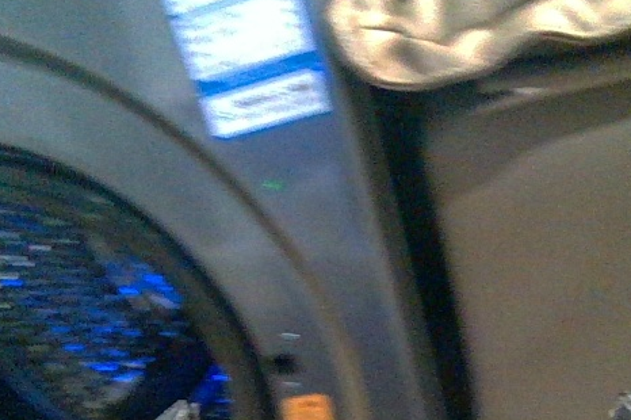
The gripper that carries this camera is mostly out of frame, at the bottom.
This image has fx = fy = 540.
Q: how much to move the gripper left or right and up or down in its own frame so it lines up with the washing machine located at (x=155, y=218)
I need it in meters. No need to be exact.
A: 0.12 m to the left, 0.05 m down
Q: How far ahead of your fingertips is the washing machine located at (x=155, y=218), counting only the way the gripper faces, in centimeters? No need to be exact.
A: About 22 cm
